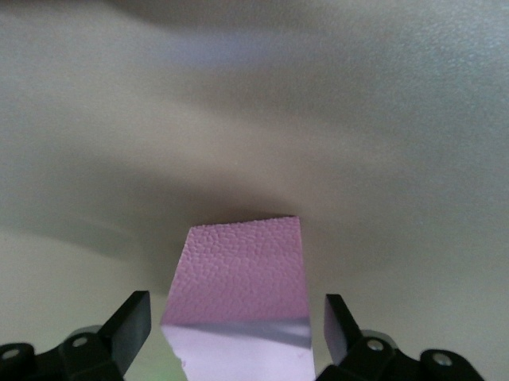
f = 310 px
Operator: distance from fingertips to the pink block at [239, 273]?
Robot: approximately 0.040 metres
